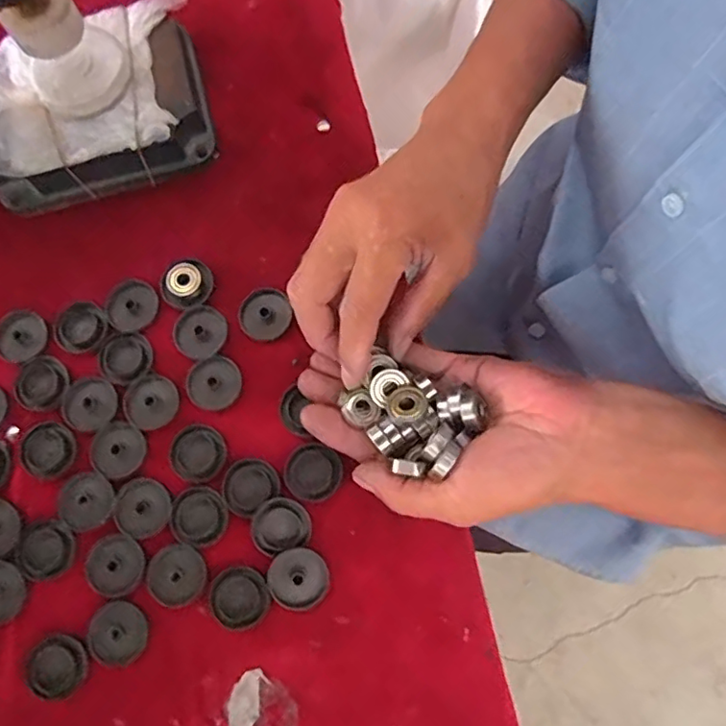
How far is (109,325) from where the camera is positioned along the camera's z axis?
0.37 meters

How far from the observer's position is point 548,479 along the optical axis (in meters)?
0.27

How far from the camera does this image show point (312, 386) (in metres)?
0.34

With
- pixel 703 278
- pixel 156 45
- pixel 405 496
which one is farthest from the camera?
pixel 156 45

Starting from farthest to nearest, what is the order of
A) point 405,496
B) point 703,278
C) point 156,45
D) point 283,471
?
point 156,45, point 283,471, point 405,496, point 703,278

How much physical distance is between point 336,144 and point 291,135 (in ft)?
0.11

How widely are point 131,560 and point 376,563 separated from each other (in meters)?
0.14

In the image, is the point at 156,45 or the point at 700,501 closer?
the point at 700,501

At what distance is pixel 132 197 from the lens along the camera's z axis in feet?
1.30

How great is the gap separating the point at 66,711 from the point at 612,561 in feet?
1.20

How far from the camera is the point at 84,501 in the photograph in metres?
0.34

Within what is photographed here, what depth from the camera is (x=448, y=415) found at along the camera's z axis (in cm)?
30.4

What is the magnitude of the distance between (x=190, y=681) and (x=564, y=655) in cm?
82.9

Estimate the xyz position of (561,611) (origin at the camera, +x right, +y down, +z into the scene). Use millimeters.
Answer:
(339, 425, 1003)

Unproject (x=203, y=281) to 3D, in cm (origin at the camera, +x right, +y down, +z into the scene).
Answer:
(-10.1, -5.1, 37.2)

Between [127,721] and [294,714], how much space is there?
9.1 cm

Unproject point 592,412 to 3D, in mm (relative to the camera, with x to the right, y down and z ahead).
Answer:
(105, 23, 269)

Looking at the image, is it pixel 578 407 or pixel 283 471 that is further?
pixel 283 471

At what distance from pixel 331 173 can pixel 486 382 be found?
0.604ft

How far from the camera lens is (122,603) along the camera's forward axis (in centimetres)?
33.1

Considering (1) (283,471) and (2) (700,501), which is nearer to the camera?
(2) (700,501)

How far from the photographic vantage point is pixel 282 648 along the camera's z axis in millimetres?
325

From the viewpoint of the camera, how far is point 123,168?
383mm
